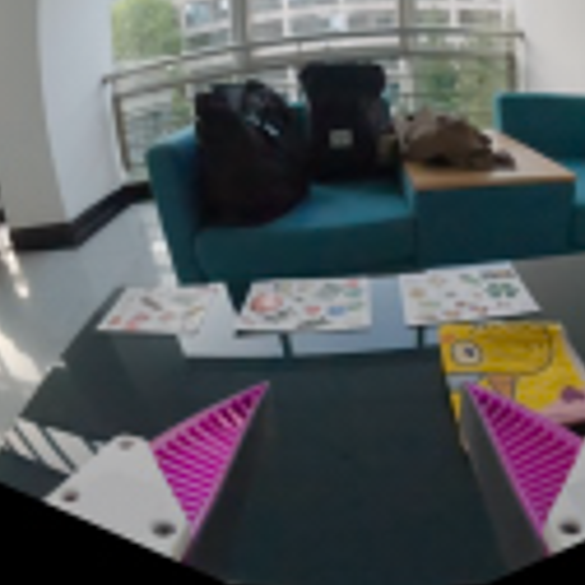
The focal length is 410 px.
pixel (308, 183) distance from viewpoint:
1.28 m
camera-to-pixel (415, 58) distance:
2.43 m
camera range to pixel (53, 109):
2.18 m
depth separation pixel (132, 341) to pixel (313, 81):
0.66 m
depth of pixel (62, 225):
2.46 m
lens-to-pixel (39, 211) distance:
2.46 m
